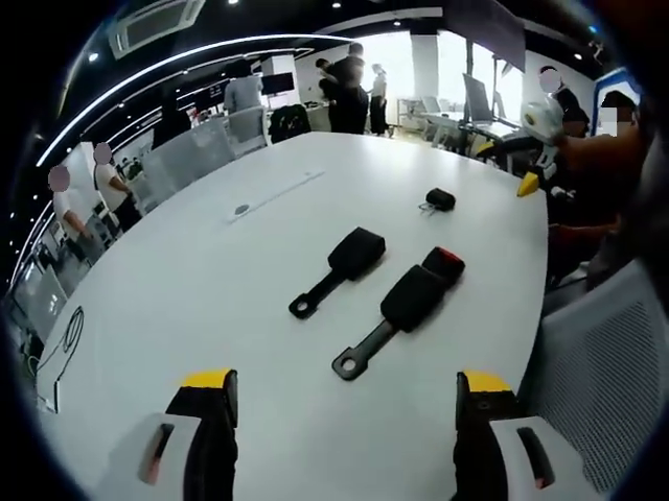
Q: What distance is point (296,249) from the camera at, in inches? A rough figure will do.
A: 14 inches
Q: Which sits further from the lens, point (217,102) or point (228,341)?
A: point (217,102)
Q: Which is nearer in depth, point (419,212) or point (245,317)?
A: point (245,317)
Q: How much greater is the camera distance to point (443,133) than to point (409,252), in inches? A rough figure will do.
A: 60 inches
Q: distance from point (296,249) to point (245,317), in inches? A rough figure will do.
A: 5 inches
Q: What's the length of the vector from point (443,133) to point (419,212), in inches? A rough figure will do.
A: 85 inches
